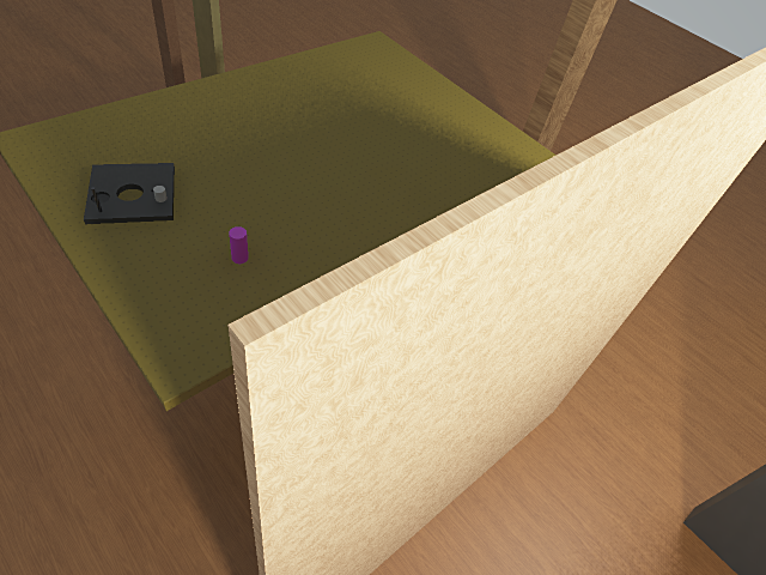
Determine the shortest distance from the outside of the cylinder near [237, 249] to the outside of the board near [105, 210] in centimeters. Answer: 16.0 cm
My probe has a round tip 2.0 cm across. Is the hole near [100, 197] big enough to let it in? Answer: yes
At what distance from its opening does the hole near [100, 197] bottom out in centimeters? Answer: 0.6 cm
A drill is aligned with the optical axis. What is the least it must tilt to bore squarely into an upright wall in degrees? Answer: 49 deg
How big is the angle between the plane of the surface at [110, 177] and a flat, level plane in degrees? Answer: 0 deg
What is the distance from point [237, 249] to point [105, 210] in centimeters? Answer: 30.4 cm
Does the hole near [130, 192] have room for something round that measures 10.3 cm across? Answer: no
